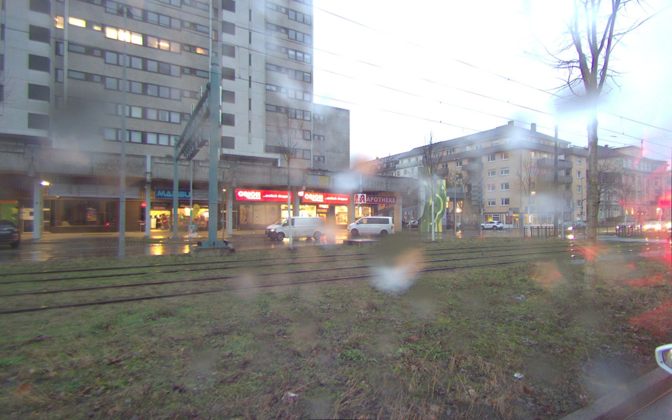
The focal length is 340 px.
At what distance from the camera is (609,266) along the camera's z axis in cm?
945

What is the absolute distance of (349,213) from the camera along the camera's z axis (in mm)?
41288

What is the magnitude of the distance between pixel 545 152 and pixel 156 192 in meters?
67.0

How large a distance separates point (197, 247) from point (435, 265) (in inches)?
337

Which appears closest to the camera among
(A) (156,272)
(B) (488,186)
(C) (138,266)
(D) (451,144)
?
(A) (156,272)

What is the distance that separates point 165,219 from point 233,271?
32081mm

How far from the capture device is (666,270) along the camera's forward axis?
8.73m

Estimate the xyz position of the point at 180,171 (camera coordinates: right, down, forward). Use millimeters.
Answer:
(-13905, -3449, 30342)

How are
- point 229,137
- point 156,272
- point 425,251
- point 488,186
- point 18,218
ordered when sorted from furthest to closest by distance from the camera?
point 488,186 > point 229,137 > point 18,218 > point 425,251 > point 156,272

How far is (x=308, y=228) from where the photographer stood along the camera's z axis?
2973 centimetres

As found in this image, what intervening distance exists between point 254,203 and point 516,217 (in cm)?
4899

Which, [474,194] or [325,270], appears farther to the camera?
[474,194]

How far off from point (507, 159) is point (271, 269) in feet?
213

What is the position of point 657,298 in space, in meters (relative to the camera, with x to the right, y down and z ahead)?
(5.44, 1.41, 5.87)

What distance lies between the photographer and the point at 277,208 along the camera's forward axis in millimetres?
42205

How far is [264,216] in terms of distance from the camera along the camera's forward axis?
41510mm

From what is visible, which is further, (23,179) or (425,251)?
(23,179)

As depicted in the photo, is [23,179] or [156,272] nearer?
[156,272]

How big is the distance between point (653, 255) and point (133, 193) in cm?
3421

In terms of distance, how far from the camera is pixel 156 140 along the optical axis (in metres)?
41.0

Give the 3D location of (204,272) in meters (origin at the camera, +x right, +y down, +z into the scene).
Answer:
(-3.33, 1.42, 8.53)

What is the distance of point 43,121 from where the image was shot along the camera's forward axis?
33.9 metres

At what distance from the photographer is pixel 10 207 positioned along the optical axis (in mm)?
29972
